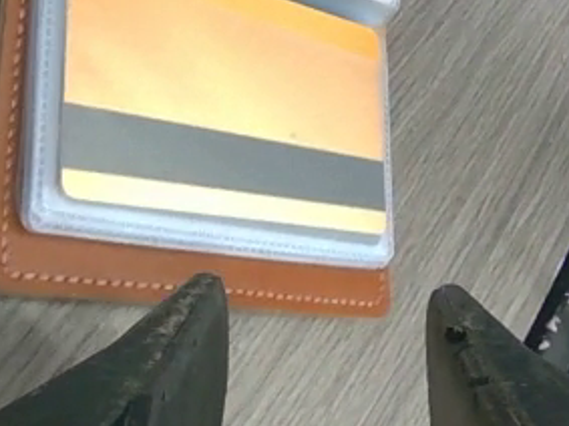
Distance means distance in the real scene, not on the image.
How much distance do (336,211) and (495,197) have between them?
0.081 meters

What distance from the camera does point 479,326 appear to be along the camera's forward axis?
116mm

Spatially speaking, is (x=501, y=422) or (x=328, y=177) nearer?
(x=501, y=422)

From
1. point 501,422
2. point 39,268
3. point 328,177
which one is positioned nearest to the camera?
point 501,422

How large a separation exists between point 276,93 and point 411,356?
0.085 m

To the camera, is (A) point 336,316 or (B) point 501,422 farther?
(A) point 336,316

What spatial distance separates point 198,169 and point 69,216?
0.097 ft

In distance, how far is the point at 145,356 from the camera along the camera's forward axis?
0.349 feet

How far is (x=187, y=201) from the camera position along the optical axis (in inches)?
7.10

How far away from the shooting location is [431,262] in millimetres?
245

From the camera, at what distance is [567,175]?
0.293 metres

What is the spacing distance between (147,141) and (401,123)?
0.090 m

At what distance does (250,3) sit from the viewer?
0.636 feet

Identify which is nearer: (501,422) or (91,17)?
(501,422)

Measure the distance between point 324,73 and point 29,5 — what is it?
0.070m

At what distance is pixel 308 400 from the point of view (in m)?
0.211

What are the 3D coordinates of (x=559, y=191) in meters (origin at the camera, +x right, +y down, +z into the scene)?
(0.094, -0.007, 0.289)

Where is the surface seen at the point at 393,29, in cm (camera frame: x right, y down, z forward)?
(3.1, -5.2, 24.4)

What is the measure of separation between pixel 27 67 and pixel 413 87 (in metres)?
0.118

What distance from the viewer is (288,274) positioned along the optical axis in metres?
0.203

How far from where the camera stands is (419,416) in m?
0.235

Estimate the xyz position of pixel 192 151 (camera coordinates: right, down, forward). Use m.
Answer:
(-0.019, -0.013, 0.181)

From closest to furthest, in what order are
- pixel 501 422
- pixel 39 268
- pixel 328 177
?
pixel 501 422, pixel 39 268, pixel 328 177
